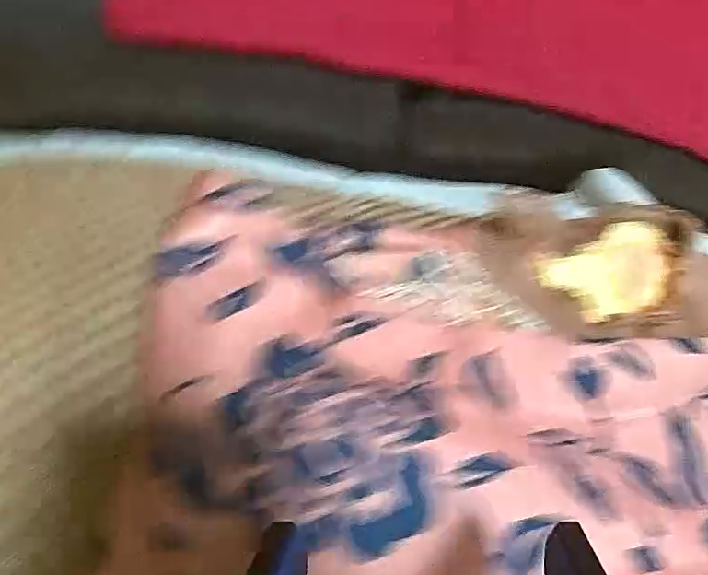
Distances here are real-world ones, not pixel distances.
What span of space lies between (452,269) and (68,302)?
18.1 centimetres

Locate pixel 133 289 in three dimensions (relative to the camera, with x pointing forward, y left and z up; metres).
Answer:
(0.264, 0.108, 0.002)

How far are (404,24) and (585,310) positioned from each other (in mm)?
225

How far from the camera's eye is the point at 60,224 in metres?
0.28

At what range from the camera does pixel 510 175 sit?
15.59 inches

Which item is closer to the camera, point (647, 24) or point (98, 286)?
point (98, 286)

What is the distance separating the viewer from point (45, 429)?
198mm

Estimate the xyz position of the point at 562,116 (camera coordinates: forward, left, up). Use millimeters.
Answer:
(382, -147, 130)

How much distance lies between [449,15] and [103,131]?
24.2cm

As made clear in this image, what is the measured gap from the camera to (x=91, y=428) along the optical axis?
0.667ft

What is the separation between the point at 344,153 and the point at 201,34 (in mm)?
129

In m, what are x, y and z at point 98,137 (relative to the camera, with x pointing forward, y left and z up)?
(0.349, 0.173, 0.107)

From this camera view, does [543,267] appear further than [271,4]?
No

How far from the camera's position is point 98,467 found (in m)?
0.19

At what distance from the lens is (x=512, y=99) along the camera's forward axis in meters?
0.37

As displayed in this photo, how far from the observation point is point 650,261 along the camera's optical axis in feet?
0.89

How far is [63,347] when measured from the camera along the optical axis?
229mm

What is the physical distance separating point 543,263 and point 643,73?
0.750 ft

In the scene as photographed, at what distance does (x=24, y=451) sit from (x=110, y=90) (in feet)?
0.80

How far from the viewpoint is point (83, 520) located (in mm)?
175

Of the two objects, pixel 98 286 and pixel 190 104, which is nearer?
pixel 98 286
